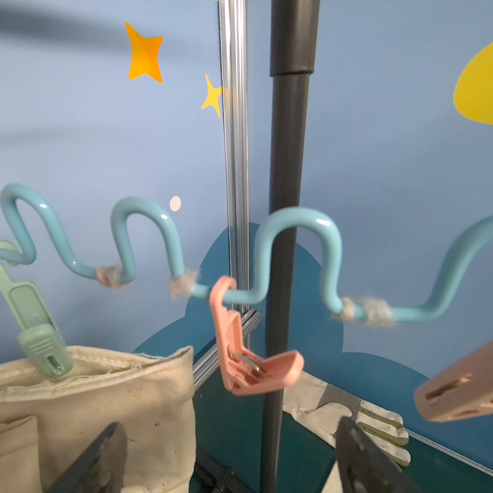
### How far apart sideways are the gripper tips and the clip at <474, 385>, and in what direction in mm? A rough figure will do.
Right: 82 mm.

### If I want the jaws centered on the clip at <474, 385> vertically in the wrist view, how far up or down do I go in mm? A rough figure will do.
Up: 13 mm.

